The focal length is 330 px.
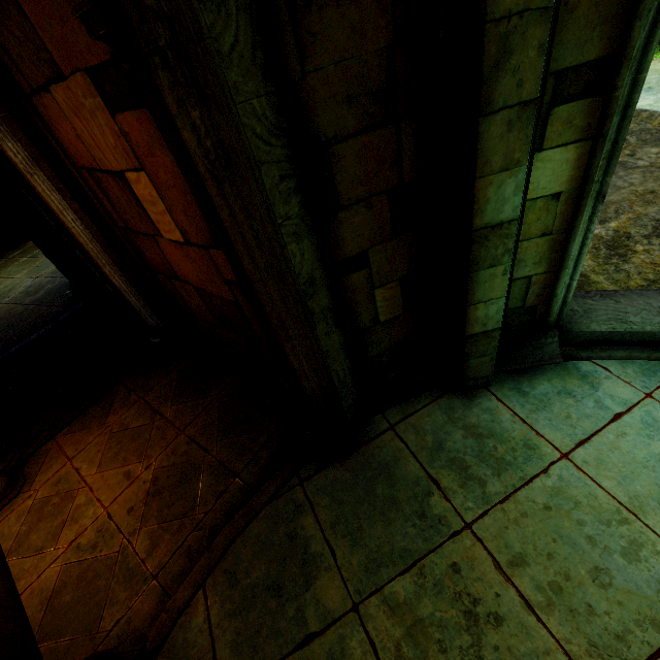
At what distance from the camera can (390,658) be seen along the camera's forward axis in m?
2.35

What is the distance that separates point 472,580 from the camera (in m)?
2.55

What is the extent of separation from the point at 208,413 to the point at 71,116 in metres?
3.49

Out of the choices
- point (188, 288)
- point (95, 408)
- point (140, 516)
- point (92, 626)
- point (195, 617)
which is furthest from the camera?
point (95, 408)

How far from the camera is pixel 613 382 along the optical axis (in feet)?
11.2

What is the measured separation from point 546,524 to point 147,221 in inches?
190

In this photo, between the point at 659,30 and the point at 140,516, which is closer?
the point at 659,30

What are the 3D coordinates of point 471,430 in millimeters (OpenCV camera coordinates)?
(1455, 1032, 3387)

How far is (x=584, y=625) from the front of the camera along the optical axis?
225 cm

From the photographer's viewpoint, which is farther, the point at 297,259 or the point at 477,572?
the point at 477,572

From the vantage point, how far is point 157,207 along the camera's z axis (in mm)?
3326

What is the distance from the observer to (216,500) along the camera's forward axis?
3.54 meters

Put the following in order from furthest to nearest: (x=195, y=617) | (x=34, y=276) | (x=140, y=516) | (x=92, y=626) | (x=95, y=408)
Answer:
(x=34, y=276), (x=95, y=408), (x=140, y=516), (x=92, y=626), (x=195, y=617)

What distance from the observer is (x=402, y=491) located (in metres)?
3.12

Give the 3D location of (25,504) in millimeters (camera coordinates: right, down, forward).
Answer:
(-3744, 2148, 4055)

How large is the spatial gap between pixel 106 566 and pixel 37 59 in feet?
15.4

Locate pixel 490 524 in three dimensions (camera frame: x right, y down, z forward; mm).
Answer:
(1351, 1637, 2779)

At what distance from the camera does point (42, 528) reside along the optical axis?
3771 millimetres

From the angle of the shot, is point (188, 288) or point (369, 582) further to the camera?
point (188, 288)

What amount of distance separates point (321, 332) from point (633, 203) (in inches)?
239

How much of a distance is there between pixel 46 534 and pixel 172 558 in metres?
1.71

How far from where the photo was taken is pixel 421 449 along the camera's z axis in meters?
3.37

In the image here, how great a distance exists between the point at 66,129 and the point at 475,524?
17.7ft
